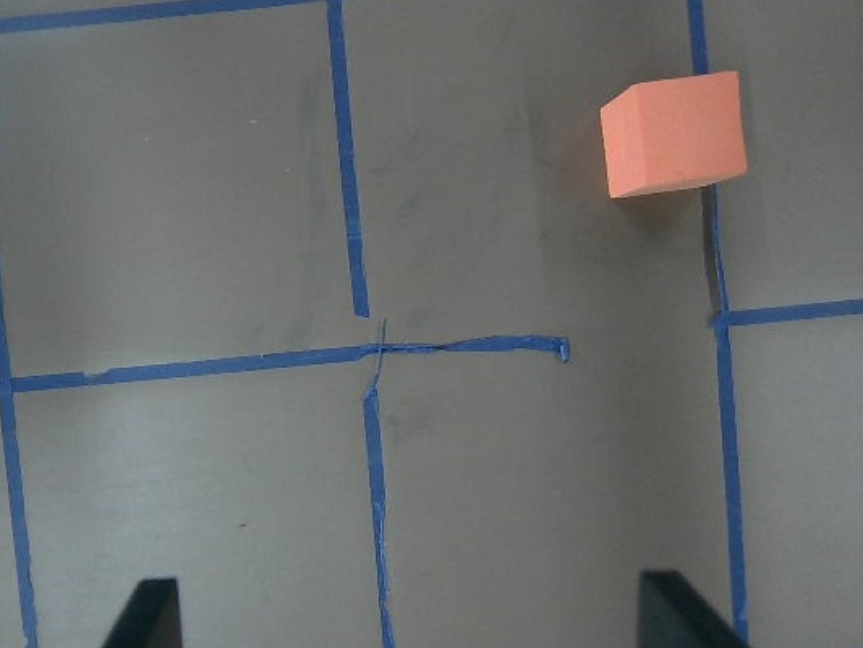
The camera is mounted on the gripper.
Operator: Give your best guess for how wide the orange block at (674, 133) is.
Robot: ~7.9 centimeters.
